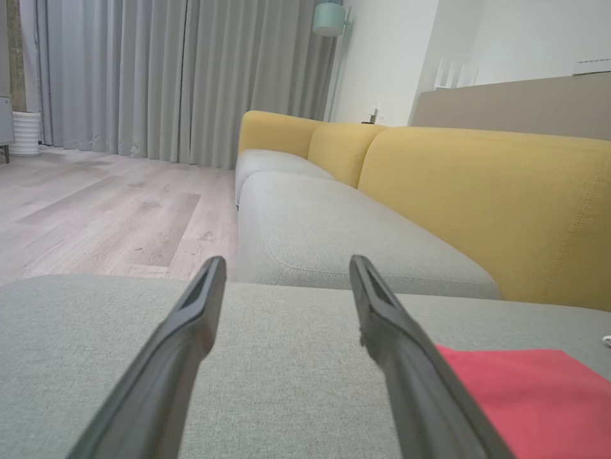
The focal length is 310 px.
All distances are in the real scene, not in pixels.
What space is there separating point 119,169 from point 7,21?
1.381 m

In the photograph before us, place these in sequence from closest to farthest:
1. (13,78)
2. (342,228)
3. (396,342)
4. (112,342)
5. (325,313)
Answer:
(396,342)
(112,342)
(325,313)
(342,228)
(13,78)

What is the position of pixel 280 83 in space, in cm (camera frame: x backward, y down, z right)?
(-346.6, -161.1, -28.1)

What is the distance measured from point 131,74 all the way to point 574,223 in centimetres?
371.6

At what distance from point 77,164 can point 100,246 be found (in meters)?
1.818

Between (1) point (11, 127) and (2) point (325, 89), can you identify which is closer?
(1) point (11, 127)

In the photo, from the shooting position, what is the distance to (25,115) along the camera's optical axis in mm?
2333

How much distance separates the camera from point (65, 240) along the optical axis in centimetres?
121.0

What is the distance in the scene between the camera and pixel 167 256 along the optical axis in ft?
4.119

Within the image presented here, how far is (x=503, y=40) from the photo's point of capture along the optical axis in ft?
5.339

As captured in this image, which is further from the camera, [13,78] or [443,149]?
[13,78]

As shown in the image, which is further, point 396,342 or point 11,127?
point 11,127

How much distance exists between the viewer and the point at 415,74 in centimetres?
186.2

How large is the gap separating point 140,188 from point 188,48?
1838 millimetres

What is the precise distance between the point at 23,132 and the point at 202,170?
149.9 centimetres

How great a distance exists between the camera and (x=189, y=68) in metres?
3.205

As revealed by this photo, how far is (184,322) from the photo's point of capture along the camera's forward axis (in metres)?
0.074

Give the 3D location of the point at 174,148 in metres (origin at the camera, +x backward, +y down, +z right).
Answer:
(-3.408, -0.907, -1.459)

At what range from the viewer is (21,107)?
238.6cm

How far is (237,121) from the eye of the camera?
347.8 centimetres

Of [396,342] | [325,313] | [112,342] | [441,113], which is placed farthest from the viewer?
[441,113]

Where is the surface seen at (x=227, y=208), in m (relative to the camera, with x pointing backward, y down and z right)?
(-2.087, -0.145, -0.530)

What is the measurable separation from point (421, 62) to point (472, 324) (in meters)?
1.829
